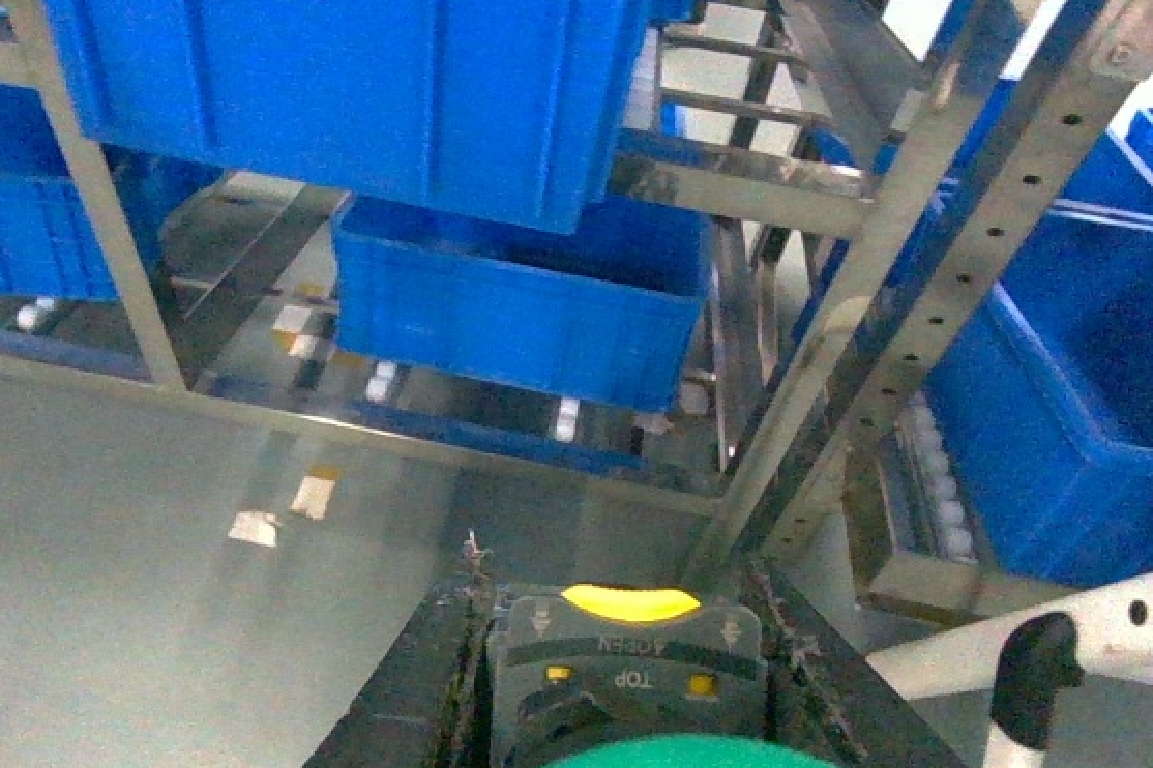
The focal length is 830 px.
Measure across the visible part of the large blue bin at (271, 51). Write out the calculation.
True size: about 32.3 cm
Edge pixels: (61, 51), (638, 51)
Apparent size = 638 - 61 = 577 px
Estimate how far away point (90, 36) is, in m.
0.451
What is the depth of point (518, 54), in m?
0.418
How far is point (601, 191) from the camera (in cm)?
48.7
